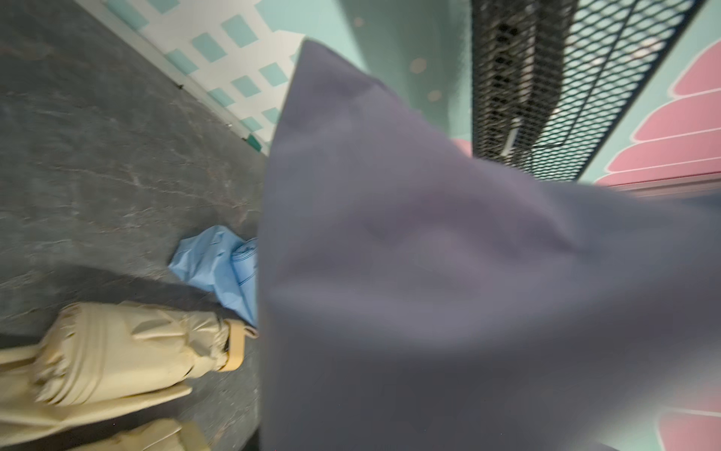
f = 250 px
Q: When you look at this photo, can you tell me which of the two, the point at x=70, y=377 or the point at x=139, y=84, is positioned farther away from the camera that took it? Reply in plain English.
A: The point at x=139, y=84 sits farther back.
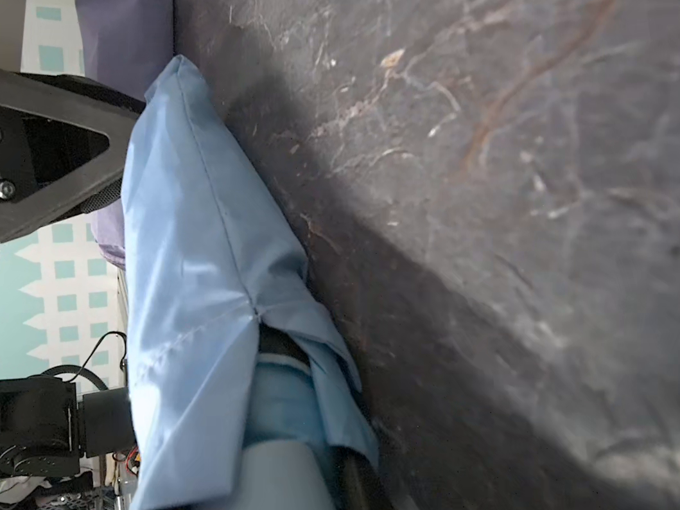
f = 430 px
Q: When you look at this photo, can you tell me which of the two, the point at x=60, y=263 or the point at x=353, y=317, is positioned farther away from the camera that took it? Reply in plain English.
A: The point at x=60, y=263 sits farther back.
